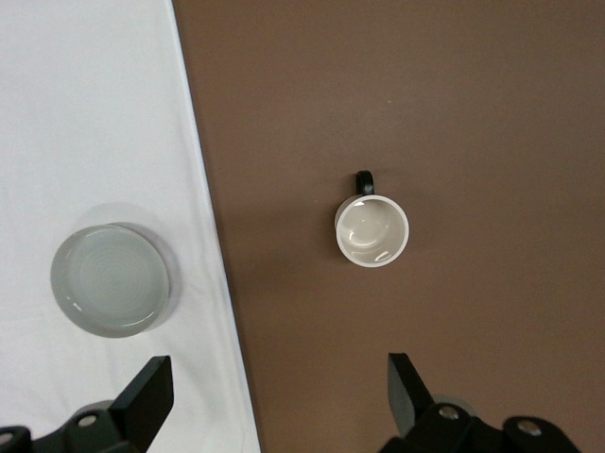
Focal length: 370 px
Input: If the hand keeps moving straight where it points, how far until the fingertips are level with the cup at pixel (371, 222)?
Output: Approx. 0.393 m.
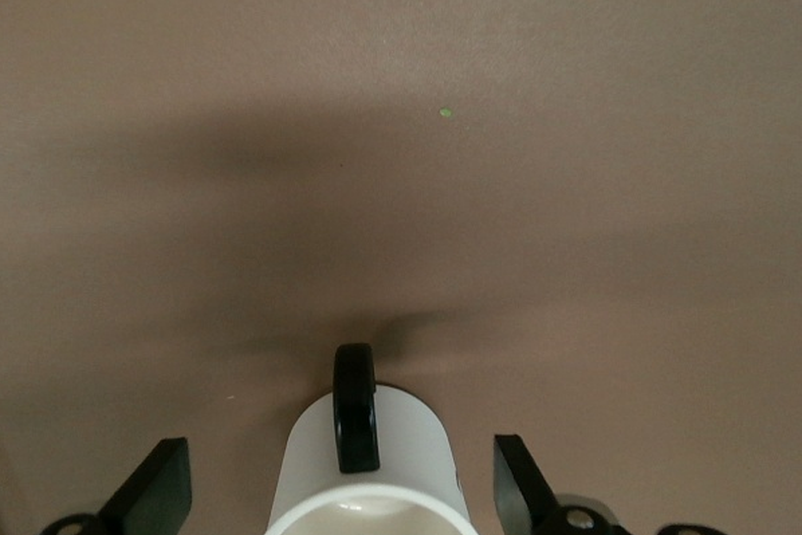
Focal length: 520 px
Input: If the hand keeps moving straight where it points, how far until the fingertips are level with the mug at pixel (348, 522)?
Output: Approx. 0.109 m.
